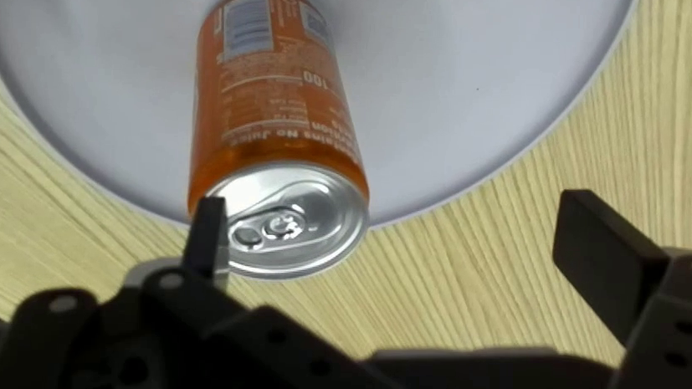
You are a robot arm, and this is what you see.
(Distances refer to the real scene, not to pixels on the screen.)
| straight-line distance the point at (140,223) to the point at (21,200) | 61 millimetres. |
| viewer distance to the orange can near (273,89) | 187 millimetres. |
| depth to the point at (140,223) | 325 millimetres. |
